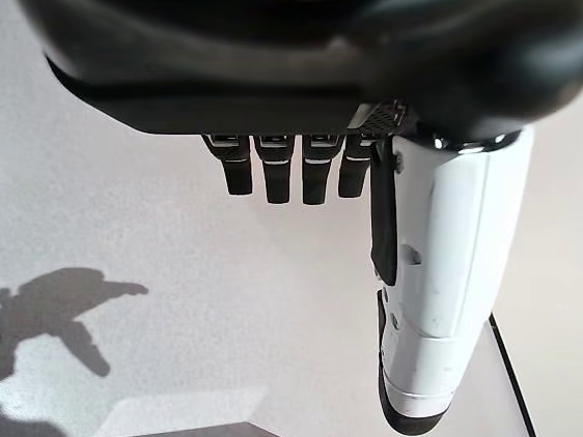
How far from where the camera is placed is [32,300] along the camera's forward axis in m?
0.514

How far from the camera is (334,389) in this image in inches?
32.26

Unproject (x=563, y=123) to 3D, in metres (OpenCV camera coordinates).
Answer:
(1.090, -0.380, 1.327)

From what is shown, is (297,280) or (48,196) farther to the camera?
(297,280)

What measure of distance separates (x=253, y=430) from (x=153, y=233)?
429mm

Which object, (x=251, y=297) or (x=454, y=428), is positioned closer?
(x=251, y=297)

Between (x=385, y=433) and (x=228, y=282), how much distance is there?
0.580 meters

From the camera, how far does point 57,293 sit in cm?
53.7

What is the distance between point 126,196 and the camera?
2.208 ft

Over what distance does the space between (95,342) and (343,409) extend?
1.898ft

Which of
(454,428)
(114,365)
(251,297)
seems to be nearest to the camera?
(114,365)

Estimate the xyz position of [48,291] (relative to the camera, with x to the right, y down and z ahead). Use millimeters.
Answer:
(-375, 113, 531)

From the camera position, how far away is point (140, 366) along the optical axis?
57.4 centimetres

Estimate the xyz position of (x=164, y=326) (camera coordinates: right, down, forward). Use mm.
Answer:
(-233, 200, 626)

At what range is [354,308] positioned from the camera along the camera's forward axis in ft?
3.254

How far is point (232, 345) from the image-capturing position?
697 millimetres

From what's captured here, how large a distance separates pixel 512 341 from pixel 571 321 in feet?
0.738

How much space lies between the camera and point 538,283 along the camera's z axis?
4.362 feet

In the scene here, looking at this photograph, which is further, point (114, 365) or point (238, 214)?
point (238, 214)

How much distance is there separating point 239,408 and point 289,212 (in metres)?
0.517

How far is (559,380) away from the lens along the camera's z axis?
1.226 m

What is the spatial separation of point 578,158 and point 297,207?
115.1cm

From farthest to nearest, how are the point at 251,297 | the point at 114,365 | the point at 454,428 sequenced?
the point at 454,428
the point at 251,297
the point at 114,365
